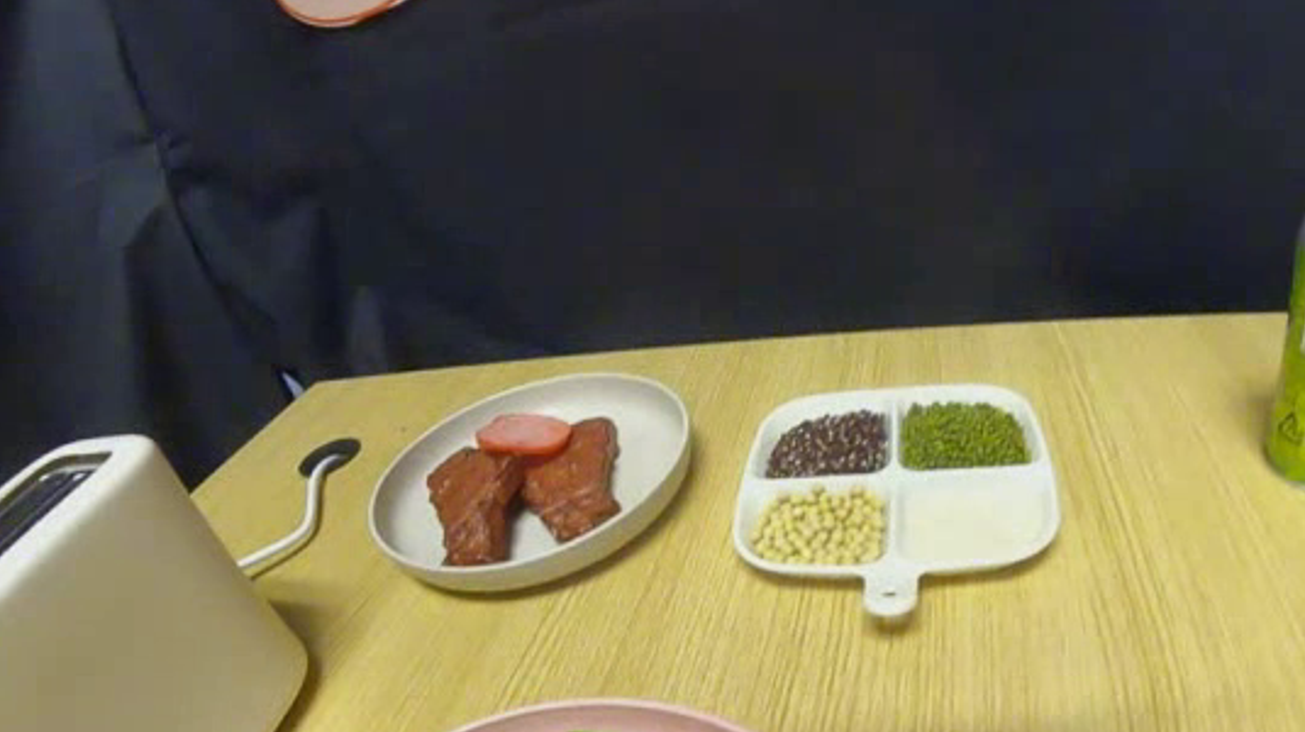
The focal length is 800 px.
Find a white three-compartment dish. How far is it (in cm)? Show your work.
Pixel: (976, 511)
Edges: (735, 515), (1056, 490)
Size in the image = sqrt((1056 - 735)**2 + (515 - 490)**2) = 322 px
True size ~ 15.9 cm
Depth = focal length * true size / size in the image = 800 * 15.9 / 322 = 39.5 cm
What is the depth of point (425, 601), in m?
0.404
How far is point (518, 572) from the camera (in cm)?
38.2
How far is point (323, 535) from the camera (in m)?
0.483
